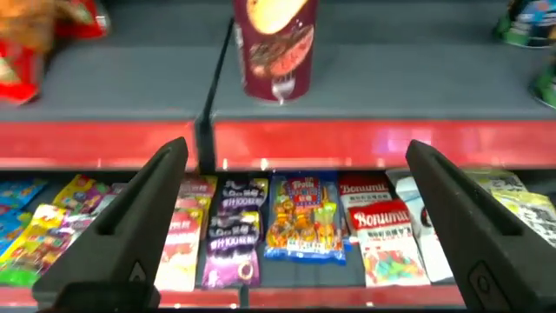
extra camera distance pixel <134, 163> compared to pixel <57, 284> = 184 mm
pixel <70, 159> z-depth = 246 mm
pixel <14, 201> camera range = 672 mm
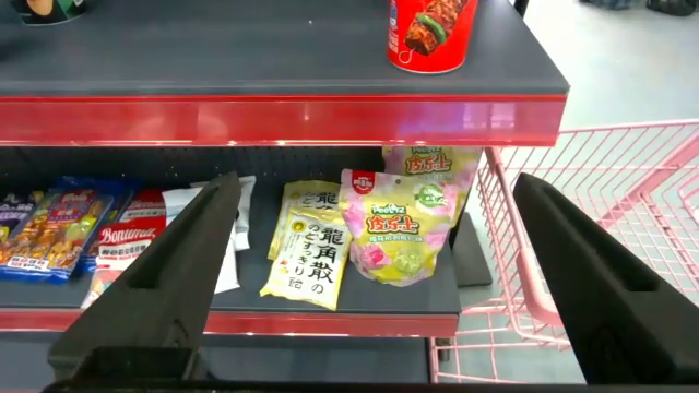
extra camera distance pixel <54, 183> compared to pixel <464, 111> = 501 mm
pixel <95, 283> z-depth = 612 mm
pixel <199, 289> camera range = 90 mm
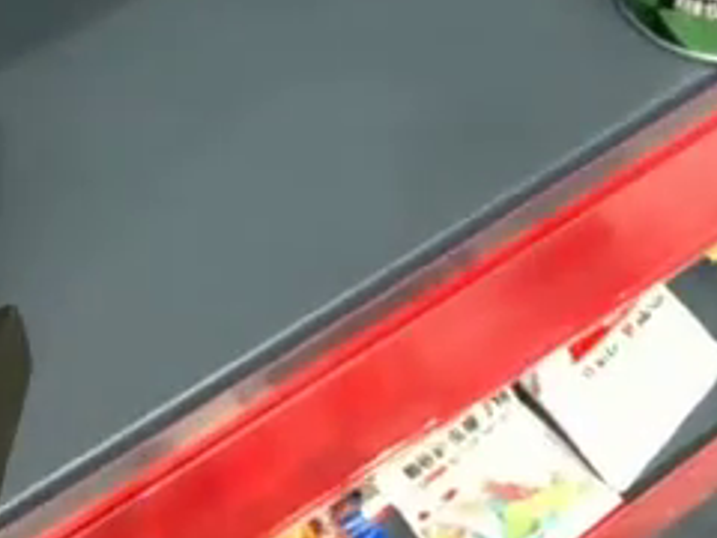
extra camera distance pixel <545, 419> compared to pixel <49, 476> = 417 mm
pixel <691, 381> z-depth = 650 mm
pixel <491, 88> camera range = 279 mm
